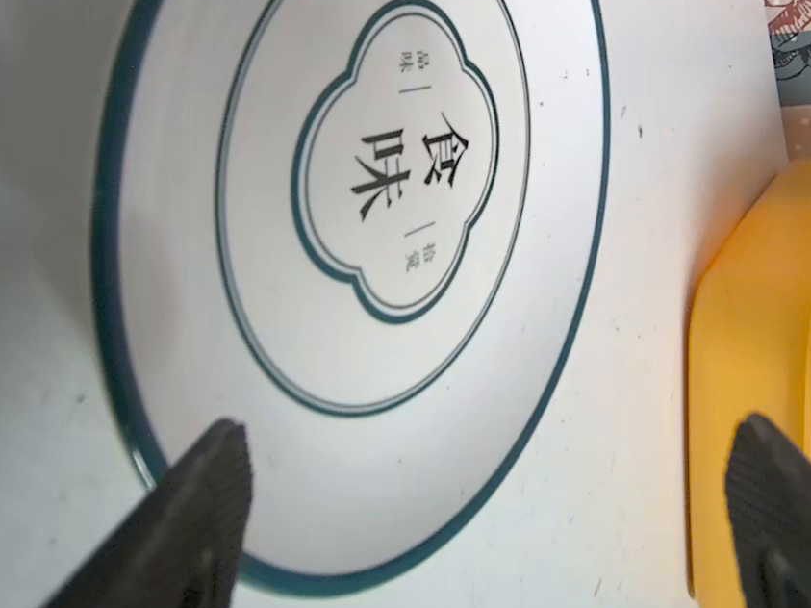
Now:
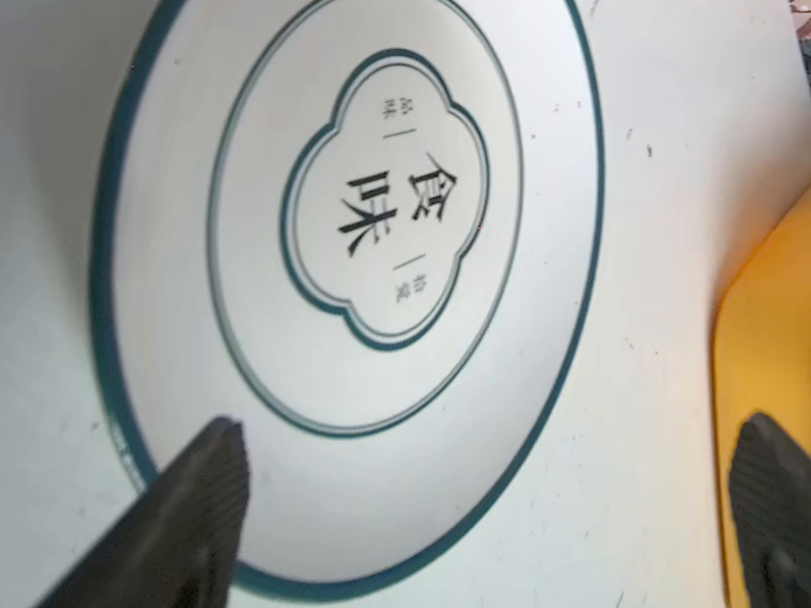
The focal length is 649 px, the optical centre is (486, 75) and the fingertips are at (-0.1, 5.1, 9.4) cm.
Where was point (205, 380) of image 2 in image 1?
[210, 351]
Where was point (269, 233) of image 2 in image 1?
[281, 189]
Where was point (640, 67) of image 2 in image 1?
[635, 45]
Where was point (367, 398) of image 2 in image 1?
[373, 375]
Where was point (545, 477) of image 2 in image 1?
[536, 462]
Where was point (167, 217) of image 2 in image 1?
[176, 165]
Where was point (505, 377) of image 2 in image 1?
[507, 357]
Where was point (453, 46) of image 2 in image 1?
[469, 0]
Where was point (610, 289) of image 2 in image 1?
[605, 269]
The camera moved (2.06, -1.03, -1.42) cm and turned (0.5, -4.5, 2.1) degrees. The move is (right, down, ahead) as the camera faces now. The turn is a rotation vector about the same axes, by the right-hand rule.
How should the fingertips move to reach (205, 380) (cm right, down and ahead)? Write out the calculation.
Same point in image 1: (210, 351)
Lens distortion: small
Without the rotation = (210, 351) rotated by (-0.5, 4.5, -2.1) degrees = (277, 358)
Disparity in x = 277 - 205 = 72 px
Pixels from centre = 277 - 486 = -209 px
Depth = (focal length * move right - pixels from centre * move ahead) / disparity = (649 * 2.06 - (-209) * (-1.42)) / 72 = (1336.94 - 296.78) / 72 = 1040.16 / 72 = 14.4 cm
Right of the camera ≈ -6.2 cm
Down from the camera ≈ 6.3 cm
From the fingertips = (right, down, depth) - fingertips = (-6.2, 6.3, 14.4) - (-0.1, 5.1, 9.4) = (-6.1, 1.2, 5.0) cm
If I closed now, would that point be between the fingertips? no
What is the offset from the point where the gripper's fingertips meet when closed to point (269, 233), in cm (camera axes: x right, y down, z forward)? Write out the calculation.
Same point in image 1: (281, 189)
Lens distortion: small
Without the rotation = (281, 189) rotated by (-0.5, 4.5, -2.1) degrees = (340, 199)
Disparity in x = 340 - 269 = 71 px
Pixels from centre = 340 - 486 = -146 px
Depth = (focal length * move right - pixels from centre * move ahead) / disparity = (649 * 2.06 - (-146) * (-1.42)) / 71 = (1336.94 - 207.32) / 71 = 1129.62 / 71 = 15.9 cm
Right of the camera ≈ -5.3 cm
Down from the camera ≈ 3.6 cm
From the fingertips = (right, down, depth) - fingertips = (-5.3, 3.6, 15.9) - (-0.1, 5.1, 9.4) = (-5.2, -1.5, 6.5) cm
If I closed now, would that point be between the fingertips? no
